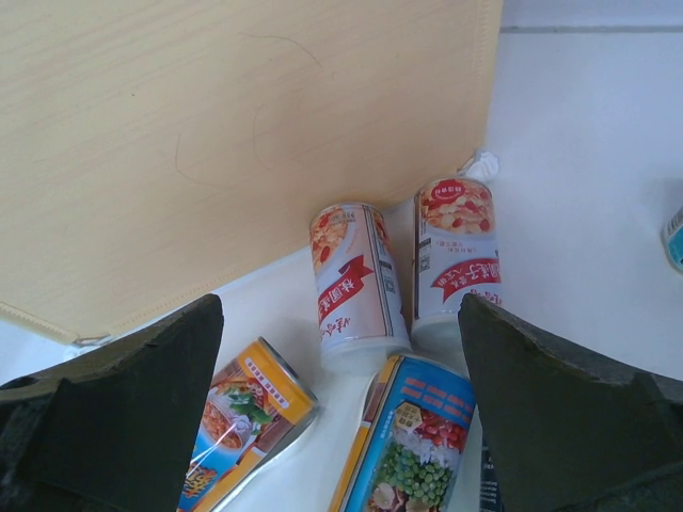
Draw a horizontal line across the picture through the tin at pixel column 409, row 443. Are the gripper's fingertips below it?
No.
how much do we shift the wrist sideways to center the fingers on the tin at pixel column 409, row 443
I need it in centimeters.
The arm's lateral step to align the jaws with the tin at pixel column 409, row 443 is 3.9 cm right.
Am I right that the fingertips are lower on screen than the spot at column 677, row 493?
No.
